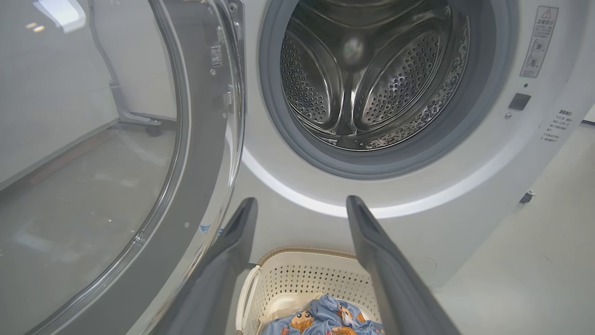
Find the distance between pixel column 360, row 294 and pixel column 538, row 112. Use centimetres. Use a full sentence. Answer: From pixel column 360, row 294 to pixel column 538, row 112 it is 38.9 cm.
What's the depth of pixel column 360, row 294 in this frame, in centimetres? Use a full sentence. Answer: Seen from the camera, pixel column 360, row 294 lies at a depth of 42.2 cm.
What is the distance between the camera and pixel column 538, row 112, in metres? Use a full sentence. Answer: The distance from the camera to pixel column 538, row 112 is 0.264 m.
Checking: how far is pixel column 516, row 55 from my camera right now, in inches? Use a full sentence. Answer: The z-distance from the camera to pixel column 516, row 55 is 9.5 in.
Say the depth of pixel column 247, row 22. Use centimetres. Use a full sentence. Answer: Pixel column 247, row 22 is at a depth of 21.9 cm.
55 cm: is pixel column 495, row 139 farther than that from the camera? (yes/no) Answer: no
